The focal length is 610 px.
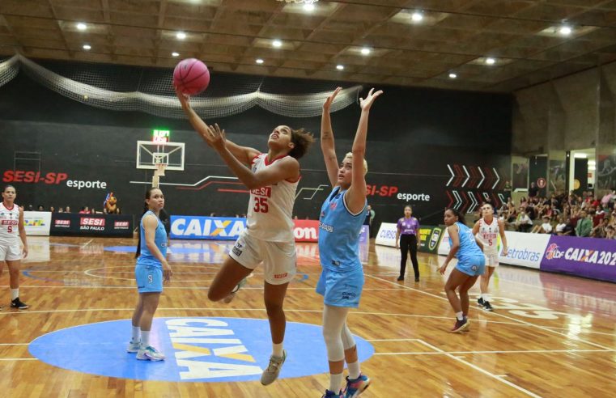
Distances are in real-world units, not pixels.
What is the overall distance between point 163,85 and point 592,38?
53.4 feet

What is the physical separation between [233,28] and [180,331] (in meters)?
15.4

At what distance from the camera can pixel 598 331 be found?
8.72 m

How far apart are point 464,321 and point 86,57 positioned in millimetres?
21991

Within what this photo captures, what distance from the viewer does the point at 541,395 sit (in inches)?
214

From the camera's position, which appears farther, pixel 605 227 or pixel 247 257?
pixel 605 227

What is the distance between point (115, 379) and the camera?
5.34m

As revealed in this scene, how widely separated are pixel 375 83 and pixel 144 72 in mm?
10597

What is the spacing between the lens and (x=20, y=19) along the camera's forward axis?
67.6 ft

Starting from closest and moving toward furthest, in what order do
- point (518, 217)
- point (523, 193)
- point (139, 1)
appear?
1. point (139, 1)
2. point (518, 217)
3. point (523, 193)

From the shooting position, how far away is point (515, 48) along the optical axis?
73.3 ft

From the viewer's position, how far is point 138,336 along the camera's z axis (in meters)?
6.27

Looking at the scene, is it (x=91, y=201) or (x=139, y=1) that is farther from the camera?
(x=91, y=201)

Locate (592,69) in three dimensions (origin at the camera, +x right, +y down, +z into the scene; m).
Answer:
(11.79, -5.39, 25.50)

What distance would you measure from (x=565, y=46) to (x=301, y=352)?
1925 cm

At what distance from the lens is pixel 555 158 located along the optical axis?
91.8ft

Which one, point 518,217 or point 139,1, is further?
point 518,217

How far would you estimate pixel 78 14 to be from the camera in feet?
65.2

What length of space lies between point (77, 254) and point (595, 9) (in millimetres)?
16277

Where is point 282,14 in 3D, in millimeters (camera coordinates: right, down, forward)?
(-787, -5798, 19266)

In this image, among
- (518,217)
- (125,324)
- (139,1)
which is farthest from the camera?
(518,217)

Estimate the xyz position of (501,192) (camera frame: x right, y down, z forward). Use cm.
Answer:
(969, -34, 3080)

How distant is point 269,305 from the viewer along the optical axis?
15.8ft
